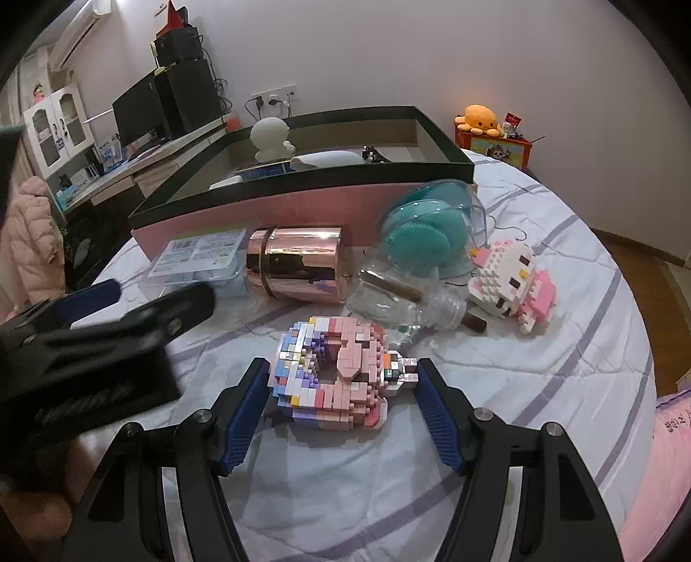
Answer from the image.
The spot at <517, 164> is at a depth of 854 mm.
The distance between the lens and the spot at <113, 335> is 64 mm.
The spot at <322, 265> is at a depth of 129 mm.
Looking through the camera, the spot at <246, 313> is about 158 mm away.
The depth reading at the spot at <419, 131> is 275 mm.
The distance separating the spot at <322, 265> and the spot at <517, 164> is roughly 1196 mm.
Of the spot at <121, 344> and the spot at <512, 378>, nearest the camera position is the spot at <121, 344>.
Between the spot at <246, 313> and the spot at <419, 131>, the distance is 291 mm.
